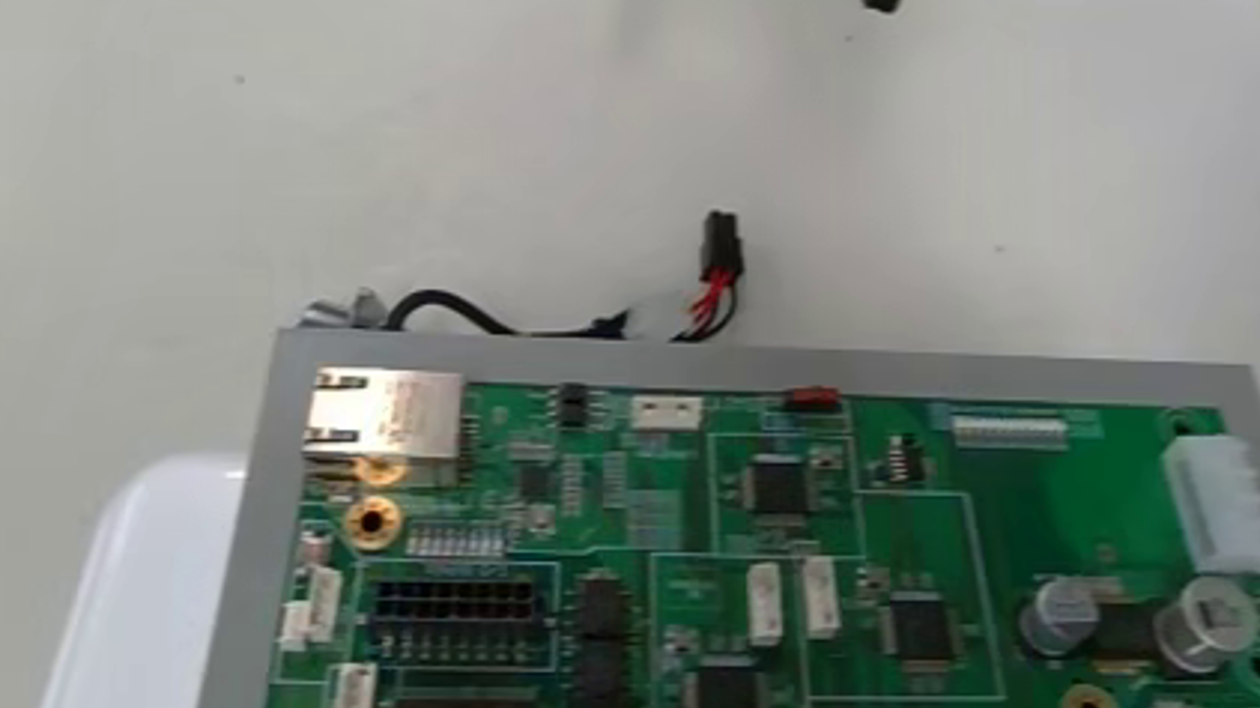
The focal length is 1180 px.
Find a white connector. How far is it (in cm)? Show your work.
Location: (1222, 512)
Edge pixels: (1201, 436), (1242, 570)
Apparent size = sqrt((1242 - 1201)^2 + (570 - 436)^2) = 140 px
Actual size: about 2.4 cm
Depth = focal length * actual size / apparent size = 1180 * 2.4 / 140 = 20.2 cm
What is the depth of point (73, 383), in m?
0.379
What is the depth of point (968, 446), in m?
0.216
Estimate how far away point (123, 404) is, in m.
0.377
